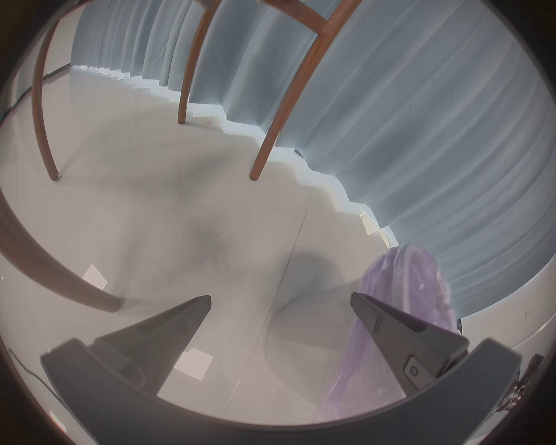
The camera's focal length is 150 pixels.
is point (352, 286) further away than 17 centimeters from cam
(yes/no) yes
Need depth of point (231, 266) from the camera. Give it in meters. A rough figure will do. 0.27 meters
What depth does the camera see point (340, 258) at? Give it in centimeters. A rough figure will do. 42 centimeters
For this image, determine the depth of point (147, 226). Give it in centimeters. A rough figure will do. 22 centimeters
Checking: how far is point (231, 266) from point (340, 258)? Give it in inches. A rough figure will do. 12 inches
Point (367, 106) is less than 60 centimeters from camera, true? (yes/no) yes
